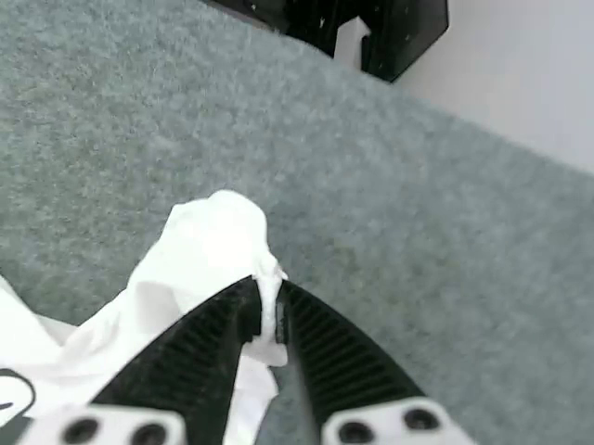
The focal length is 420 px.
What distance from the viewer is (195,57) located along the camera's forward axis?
0.253 meters

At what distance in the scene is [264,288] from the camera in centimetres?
13.2

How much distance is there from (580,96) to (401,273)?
0.316 meters

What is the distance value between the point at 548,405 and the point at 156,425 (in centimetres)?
26.9

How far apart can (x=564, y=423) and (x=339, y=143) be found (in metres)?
0.221

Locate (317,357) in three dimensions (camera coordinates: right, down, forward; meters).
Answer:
(0.006, 0.032, 0.096)

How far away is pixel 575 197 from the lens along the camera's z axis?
0.313 m

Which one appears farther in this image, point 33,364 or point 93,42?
point 93,42

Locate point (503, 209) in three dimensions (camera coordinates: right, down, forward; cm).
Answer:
(14.5, -0.5, 28.9)

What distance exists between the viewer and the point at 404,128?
11.19 inches

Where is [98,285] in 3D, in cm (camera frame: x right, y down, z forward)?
(-9.2, 3.3, 20.3)

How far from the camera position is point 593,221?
311mm

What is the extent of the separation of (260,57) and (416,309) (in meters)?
0.182

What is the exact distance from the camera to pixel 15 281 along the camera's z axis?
19.4 centimetres

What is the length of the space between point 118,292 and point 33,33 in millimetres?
149

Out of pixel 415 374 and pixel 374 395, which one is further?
pixel 415 374

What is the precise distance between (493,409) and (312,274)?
0.133 meters

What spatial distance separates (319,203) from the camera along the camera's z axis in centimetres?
25.0

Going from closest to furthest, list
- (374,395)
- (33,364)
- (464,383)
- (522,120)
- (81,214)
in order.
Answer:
(374,395) < (33,364) < (81,214) < (464,383) < (522,120)

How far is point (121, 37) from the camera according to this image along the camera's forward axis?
0.796ft

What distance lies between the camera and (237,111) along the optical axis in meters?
0.251

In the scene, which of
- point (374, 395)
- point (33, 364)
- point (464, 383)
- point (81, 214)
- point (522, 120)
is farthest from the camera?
point (522, 120)

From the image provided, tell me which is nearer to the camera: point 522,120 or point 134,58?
point 134,58
